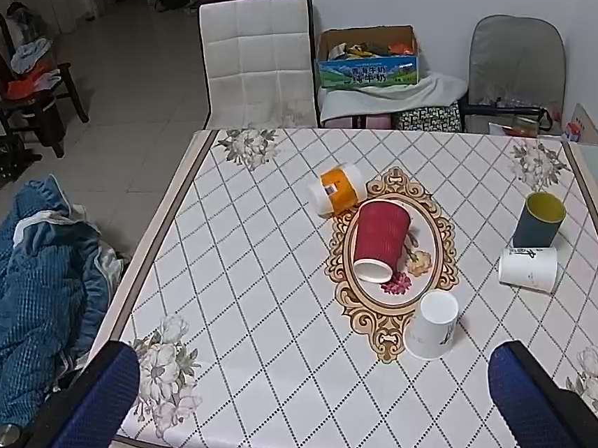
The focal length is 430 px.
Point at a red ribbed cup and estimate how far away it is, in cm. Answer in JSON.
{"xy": [381, 239], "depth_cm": 65.6}
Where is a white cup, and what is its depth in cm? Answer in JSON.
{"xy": [432, 325], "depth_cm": 53.0}
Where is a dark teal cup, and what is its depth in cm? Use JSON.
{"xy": [538, 220], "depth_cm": 61.3}
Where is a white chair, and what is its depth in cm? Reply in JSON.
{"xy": [257, 60], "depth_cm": 152.4}
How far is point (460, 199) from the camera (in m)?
0.80
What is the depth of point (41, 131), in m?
2.26
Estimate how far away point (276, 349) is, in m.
0.61
